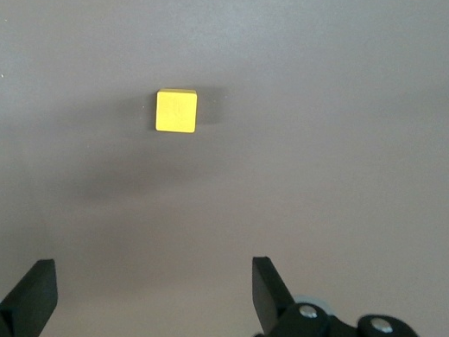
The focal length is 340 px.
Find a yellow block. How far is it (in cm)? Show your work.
Pixel: (177, 104)
Endpoints: (175, 132), (177, 89)
Apparent size = sqrt((177 - 175)^2 + (132 - 89)^2) = 43 px
Real size: about 5.5 cm
Distance from the camera = focal length * real size / apparent size = 340 * 5.5 / 43 = 43.5 cm
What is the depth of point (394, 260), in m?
0.52
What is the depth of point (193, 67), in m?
0.46
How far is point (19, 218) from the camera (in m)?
0.52
